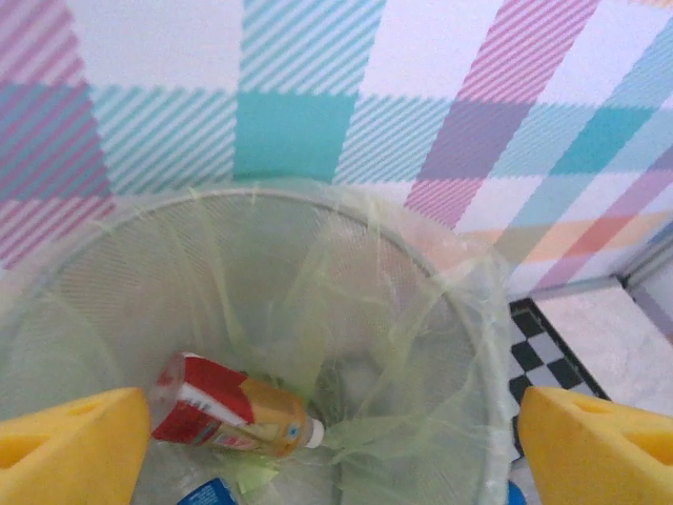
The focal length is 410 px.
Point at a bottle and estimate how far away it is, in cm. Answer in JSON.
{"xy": [204, 404], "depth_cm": 34.9}
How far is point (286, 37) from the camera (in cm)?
25.2
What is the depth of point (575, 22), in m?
0.311
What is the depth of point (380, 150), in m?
0.352
